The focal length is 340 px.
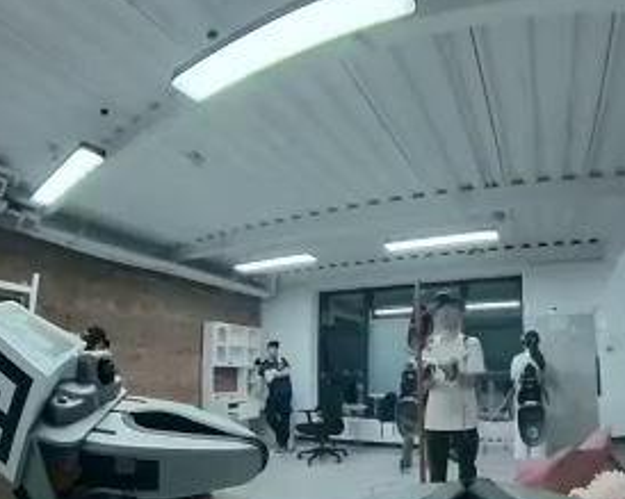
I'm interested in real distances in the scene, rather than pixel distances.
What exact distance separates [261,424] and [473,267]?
3978mm

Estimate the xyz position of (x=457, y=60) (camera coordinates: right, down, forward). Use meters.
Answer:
(0.712, -1.096, 1.764)

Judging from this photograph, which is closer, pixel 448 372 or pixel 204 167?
pixel 448 372

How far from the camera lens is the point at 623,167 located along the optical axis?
6.952 feet

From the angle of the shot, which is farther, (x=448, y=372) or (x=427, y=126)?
(x=427, y=126)

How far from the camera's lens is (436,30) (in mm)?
1419

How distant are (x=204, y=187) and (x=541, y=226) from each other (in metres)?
3.691

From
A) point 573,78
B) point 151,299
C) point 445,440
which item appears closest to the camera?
point 573,78

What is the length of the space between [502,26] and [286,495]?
4029 mm

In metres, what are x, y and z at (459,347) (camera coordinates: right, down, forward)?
(0.928, 0.638, 2.061)

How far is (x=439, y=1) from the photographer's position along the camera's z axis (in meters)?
1.374

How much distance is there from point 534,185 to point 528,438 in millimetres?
2536

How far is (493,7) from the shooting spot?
1218 mm

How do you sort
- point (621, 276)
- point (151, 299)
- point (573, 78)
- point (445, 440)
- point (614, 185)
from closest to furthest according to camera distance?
point (573, 78) → point (445, 440) → point (614, 185) → point (621, 276) → point (151, 299)

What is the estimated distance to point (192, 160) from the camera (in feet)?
10.571

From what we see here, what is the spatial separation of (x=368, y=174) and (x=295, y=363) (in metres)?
3.227

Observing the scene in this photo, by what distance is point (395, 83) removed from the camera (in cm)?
205.4

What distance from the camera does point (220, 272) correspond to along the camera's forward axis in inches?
222.73

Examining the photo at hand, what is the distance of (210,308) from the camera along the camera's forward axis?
5.647m

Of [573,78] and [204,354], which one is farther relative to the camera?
[204,354]

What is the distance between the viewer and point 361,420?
4.646m

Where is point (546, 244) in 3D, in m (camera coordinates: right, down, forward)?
(2.950, -0.160, 3.805)

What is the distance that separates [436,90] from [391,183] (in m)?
1.240
